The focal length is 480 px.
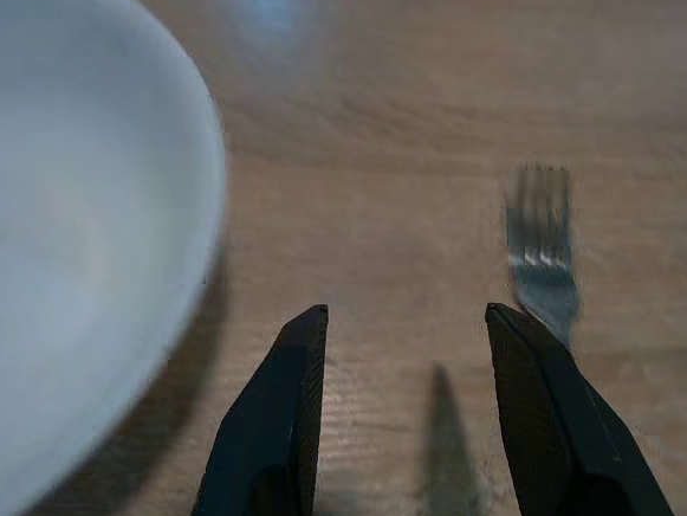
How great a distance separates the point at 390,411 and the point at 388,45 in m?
0.145

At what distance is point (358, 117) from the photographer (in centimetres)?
17.6

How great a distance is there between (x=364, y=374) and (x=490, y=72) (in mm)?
138

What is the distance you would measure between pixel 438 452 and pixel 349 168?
0.092 meters

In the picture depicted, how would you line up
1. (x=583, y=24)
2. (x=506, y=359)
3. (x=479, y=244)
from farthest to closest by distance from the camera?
(x=583, y=24), (x=479, y=244), (x=506, y=359)

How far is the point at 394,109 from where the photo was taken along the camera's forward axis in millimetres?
180

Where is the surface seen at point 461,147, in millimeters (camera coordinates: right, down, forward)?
(43, -40, 174)

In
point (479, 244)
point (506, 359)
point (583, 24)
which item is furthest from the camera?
point (583, 24)

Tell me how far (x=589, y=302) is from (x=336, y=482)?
0.311 feet

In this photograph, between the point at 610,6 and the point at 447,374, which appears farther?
the point at 610,6

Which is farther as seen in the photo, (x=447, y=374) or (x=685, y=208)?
(x=685, y=208)

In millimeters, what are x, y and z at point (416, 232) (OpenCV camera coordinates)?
(23, -8, 154)

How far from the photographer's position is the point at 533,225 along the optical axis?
16.3 centimetres

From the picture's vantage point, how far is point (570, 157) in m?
0.180

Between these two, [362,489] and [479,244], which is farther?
[479,244]

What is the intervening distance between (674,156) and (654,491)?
6.87 inches

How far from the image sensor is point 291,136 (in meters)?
0.167

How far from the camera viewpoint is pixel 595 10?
0.233 meters

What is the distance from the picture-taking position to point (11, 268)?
126 mm

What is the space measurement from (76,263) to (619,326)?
15.8 cm

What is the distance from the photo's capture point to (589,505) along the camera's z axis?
0.215 ft

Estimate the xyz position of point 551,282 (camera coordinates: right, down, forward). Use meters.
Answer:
(0.067, 0.008, 0.152)

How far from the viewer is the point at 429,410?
0.128 metres
